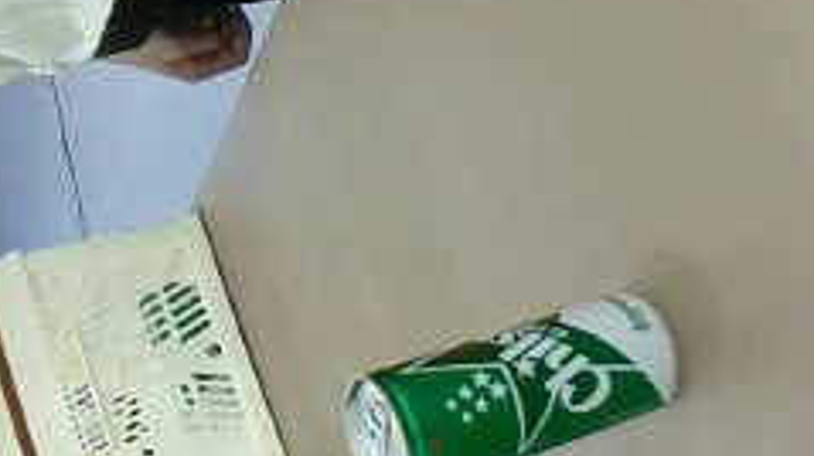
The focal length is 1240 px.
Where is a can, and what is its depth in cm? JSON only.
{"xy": [454, 416], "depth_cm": 45.2}
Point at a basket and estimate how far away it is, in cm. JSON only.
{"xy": [120, 410], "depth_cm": 97.6}
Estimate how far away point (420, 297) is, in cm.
70.7
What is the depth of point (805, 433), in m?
0.431
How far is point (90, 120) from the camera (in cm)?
488.6
